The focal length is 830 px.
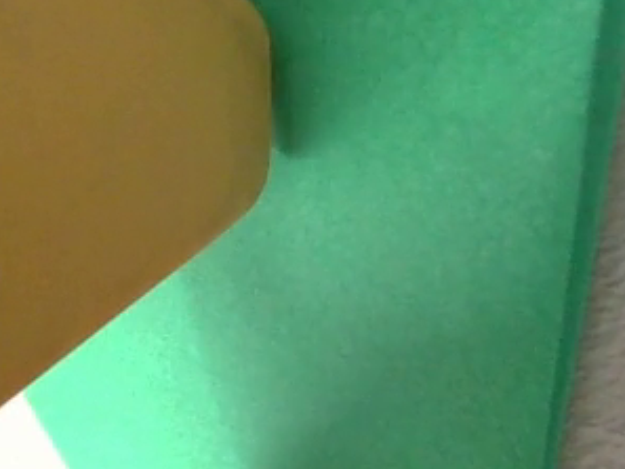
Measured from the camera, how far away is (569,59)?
0.052 metres

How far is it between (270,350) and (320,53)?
1.17 inches

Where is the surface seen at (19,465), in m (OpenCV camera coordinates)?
(-0.049, 0.038, 0.132)

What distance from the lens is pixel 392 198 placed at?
0.064 meters

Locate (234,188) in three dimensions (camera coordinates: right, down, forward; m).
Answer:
(-0.006, -0.003, 0.061)

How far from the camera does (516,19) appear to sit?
0.053 metres

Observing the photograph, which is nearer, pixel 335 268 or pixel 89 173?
pixel 89 173

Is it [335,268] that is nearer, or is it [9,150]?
[9,150]

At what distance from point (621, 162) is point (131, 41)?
0.100ft

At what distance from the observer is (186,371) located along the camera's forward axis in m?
0.090

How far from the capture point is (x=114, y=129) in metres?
0.049

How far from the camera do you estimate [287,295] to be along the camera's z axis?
2.96 inches

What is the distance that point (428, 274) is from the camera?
6.4 centimetres

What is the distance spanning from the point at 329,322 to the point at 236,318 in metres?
0.012

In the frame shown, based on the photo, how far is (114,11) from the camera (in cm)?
4.9

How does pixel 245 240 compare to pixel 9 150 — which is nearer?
pixel 9 150

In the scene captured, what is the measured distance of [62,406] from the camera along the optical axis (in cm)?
11.2

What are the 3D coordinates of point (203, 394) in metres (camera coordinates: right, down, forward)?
(-0.012, 0.018, 0.090)

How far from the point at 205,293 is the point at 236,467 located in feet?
0.070
